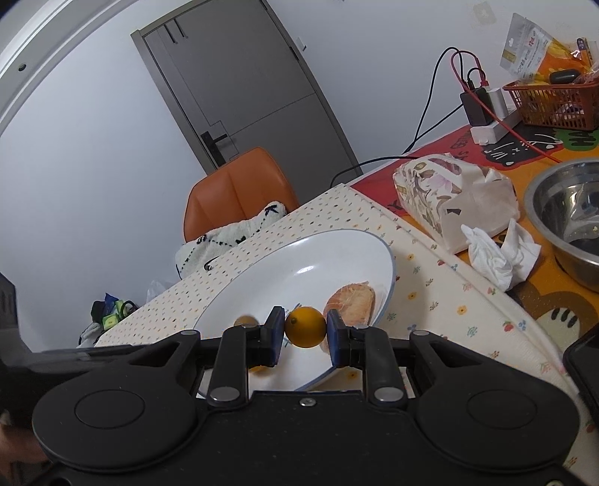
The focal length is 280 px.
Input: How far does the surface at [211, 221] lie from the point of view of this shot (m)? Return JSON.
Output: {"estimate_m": 1.015}
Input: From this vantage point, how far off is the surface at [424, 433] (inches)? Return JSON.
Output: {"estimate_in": 1.7}
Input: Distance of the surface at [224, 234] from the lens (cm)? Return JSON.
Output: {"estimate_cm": 91.4}
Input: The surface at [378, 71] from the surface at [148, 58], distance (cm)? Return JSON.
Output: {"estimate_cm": 144.0}
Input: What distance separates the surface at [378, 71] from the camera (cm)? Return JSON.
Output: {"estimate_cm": 95.2}
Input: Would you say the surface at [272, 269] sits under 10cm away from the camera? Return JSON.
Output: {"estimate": false}
